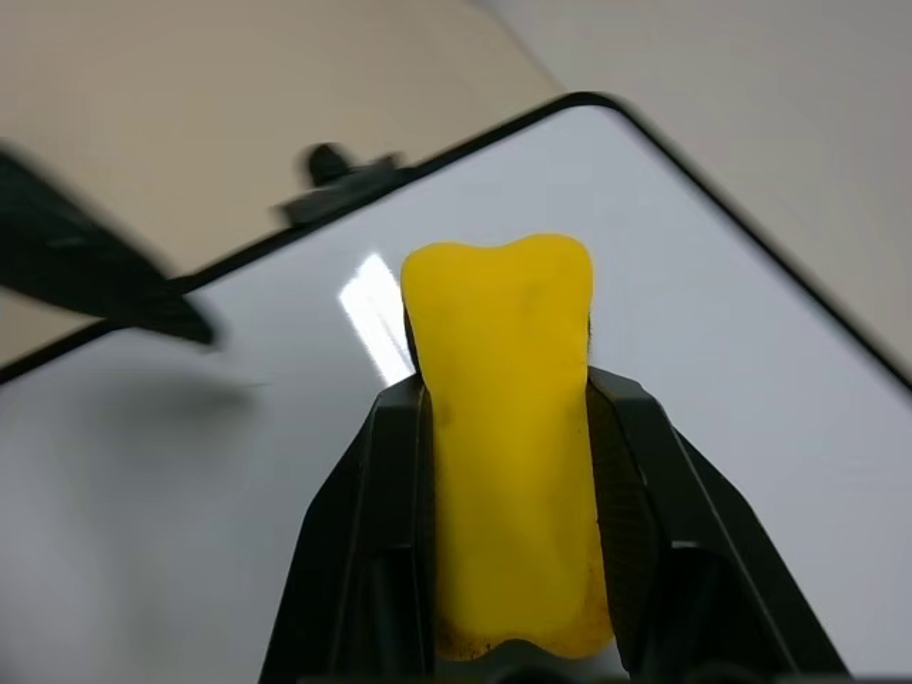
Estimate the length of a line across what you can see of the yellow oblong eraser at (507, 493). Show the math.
Actual size ≈ 6.2 cm
Edges: (495, 249), (515, 637)
Apparent size = √((515 - 495)² + (637 - 249)²) = 389 px
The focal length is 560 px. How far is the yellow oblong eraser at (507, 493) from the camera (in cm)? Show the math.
Distance = focal length × actual size / apparent size = 560 × 6.2 / 389 = 8.9 cm
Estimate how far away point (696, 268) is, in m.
0.127
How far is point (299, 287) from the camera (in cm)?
12.7
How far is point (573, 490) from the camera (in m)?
0.087
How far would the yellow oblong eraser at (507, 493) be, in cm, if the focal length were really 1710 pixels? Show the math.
Distance = focal length × actual size / apparent size = 1710 × 6.2 / 389 = 27.3 cm
